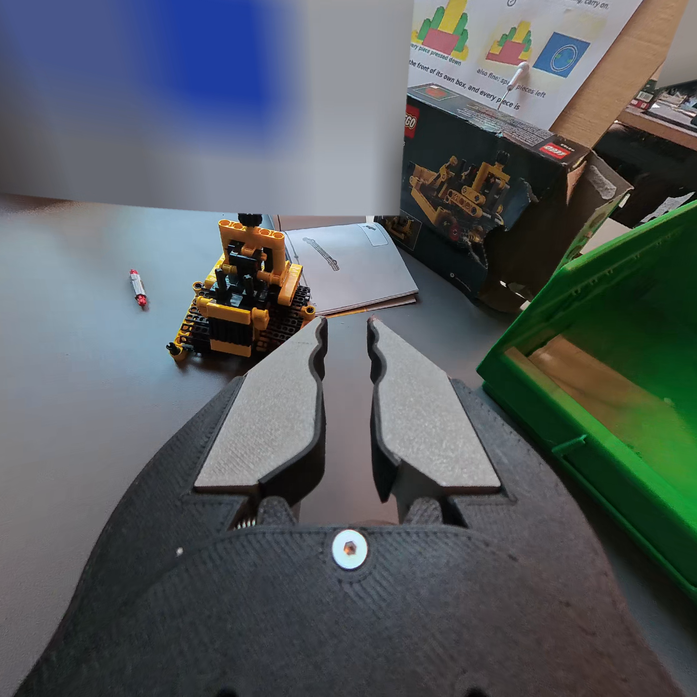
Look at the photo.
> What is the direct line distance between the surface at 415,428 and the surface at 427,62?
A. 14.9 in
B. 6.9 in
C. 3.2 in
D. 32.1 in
A. 14.9 in
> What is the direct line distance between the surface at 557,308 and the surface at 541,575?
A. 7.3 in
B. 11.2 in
A. 7.3 in
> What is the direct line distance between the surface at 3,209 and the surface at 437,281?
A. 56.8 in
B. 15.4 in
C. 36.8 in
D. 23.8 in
B. 15.4 in
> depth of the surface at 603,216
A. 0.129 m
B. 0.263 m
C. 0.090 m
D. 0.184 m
D. 0.184 m
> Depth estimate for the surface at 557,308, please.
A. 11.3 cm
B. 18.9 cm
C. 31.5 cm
B. 18.9 cm
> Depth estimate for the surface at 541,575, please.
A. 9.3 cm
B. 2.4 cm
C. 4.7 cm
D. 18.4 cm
C. 4.7 cm
